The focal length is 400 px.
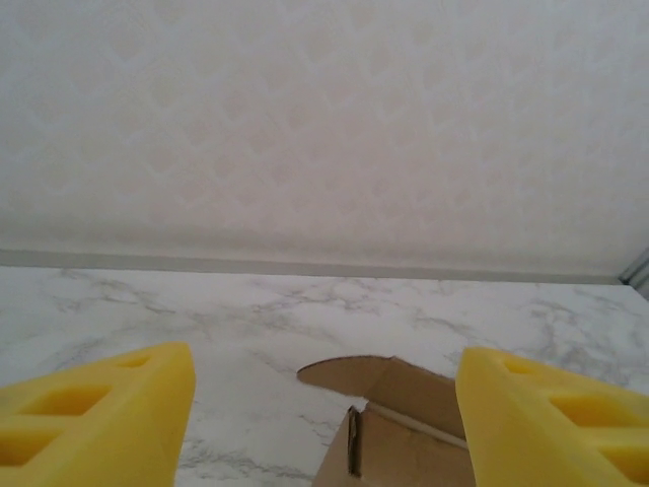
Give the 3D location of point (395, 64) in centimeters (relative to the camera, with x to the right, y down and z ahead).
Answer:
(7.2, -17.6, 39.2)

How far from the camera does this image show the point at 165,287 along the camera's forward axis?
1.412 feet

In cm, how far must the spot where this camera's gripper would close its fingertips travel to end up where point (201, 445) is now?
27.9

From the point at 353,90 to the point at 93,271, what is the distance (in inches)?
13.04

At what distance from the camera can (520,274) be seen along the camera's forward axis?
0.682m

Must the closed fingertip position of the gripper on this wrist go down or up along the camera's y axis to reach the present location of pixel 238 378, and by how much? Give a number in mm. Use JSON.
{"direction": "down", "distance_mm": 99}

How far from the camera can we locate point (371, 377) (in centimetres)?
19.8

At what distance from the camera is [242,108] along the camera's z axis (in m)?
0.385

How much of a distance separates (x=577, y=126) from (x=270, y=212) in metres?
0.405

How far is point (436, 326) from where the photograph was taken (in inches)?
20.03

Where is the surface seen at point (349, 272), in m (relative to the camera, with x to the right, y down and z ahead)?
(0.036, 0.042, 0.549)

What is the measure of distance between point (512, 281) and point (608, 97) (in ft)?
0.988

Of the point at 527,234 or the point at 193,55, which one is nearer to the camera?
the point at 193,55

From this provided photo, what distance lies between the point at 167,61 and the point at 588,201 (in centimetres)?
62.1

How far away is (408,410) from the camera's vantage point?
0.649ft

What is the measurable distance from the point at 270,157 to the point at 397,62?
0.529 feet

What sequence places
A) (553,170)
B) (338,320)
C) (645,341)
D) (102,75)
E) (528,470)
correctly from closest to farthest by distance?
(528,470), (102,75), (338,320), (553,170), (645,341)

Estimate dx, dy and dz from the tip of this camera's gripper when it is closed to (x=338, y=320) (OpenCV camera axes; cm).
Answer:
(1.7, 6.2, 37.2)

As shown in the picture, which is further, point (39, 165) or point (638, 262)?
point (638, 262)

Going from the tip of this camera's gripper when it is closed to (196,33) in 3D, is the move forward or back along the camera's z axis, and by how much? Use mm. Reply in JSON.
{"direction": "forward", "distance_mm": 238}

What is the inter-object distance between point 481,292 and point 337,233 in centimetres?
24.3

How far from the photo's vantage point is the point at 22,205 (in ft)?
1.313

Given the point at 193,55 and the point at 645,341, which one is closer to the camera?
the point at 193,55

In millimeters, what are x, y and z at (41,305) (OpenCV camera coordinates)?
(-266, 60, 371)

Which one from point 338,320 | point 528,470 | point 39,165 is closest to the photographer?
point 528,470

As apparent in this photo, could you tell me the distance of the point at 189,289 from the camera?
439 millimetres

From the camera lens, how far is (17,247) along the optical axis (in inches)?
16.61
